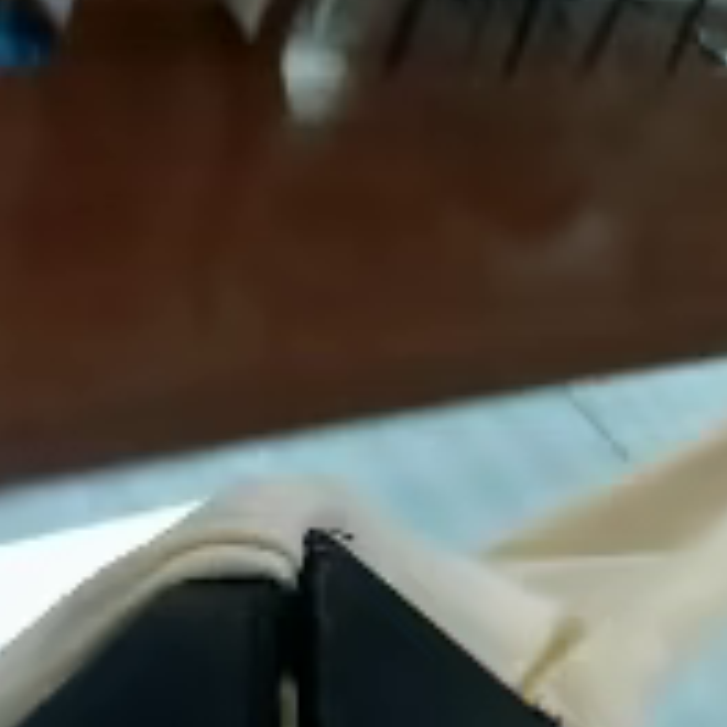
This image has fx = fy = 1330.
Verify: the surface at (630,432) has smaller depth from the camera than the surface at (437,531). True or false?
false
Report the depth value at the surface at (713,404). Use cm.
127.3 centimetres
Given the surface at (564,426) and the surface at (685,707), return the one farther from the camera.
the surface at (564,426)
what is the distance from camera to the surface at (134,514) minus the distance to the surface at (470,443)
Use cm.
-21.1 centimetres
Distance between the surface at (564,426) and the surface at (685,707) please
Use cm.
28.8 centimetres
